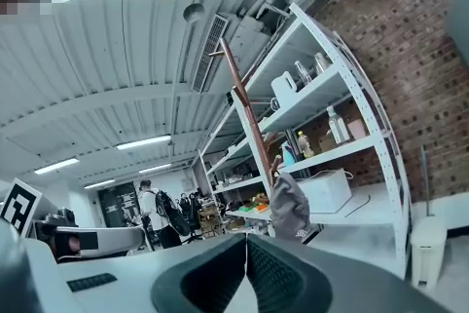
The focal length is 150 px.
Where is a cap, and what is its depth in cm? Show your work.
Pixel: (289, 203)
Endpoints: (271, 208), (308, 205)
Size in the image = √((308 − 271)² + (208 − 205)²) = 37 px
True size ≈ 11.0 cm
Distance from the camera = focal length × true size ÷ size in the image = 150 × 11.0 ÷ 37 = 44.6 cm
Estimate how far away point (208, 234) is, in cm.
294.7
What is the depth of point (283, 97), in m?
1.026
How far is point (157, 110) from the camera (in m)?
2.623
